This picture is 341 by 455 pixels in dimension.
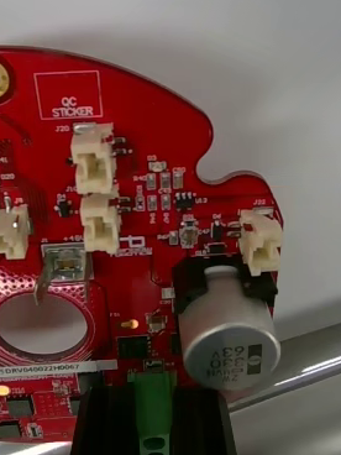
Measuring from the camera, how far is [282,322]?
141 mm

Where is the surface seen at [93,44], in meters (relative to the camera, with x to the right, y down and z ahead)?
(-0.015, -0.036, 0.091)

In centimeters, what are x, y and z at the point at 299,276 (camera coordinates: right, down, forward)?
(3.5, 1.3, 13.3)

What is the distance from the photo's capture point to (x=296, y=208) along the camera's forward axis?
0.397ft

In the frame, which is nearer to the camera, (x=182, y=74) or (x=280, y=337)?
(x=182, y=74)

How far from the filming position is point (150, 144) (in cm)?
8.9

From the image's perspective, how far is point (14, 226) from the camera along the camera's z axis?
0.289 feet

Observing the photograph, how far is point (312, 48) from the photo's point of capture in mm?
100

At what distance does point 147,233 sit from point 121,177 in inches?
0.53

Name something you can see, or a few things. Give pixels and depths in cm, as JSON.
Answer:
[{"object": "round red circuit board", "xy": [35, 199], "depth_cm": 9.1}]

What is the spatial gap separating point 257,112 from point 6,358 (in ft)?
0.26

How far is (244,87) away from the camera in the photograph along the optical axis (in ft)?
0.33

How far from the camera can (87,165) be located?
0.270 ft

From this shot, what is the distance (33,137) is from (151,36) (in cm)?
3.1

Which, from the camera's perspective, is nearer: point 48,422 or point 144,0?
point 144,0

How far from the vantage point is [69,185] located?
0.297 feet

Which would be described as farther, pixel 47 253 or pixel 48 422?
pixel 48 422
